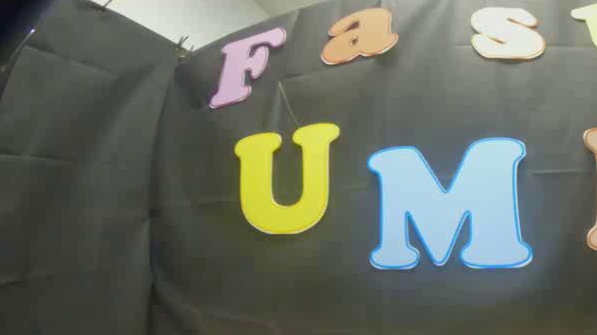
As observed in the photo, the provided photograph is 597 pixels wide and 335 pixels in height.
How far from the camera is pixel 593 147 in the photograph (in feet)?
1.62

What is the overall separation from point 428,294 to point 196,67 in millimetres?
1182

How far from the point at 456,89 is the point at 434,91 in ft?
0.17

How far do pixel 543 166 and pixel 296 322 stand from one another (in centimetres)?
71.9

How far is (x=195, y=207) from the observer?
1.02 metres

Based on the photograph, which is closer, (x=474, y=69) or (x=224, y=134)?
(x=474, y=69)

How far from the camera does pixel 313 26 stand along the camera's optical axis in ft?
3.33

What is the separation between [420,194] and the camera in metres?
0.66

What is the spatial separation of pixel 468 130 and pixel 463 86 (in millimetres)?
133

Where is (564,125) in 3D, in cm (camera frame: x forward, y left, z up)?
(54.2, -53.4, 14.9)

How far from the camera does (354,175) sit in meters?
0.77

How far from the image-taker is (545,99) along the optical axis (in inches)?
22.85

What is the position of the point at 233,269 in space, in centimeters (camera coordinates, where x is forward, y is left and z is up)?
(89.3, 19.5, -30.5)

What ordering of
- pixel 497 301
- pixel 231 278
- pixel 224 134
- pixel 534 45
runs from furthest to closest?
pixel 224 134
pixel 231 278
pixel 534 45
pixel 497 301

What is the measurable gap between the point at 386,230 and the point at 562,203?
386 mm

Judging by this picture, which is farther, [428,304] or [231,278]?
[231,278]

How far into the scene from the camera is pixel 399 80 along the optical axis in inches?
30.71

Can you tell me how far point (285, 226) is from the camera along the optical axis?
0.83 metres

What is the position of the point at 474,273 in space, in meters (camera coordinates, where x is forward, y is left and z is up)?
(0.561, -0.350, -0.234)

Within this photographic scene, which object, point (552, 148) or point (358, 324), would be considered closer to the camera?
point (552, 148)

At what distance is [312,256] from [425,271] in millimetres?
279

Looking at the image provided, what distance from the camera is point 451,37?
2.447 feet

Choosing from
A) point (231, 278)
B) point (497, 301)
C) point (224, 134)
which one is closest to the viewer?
point (497, 301)
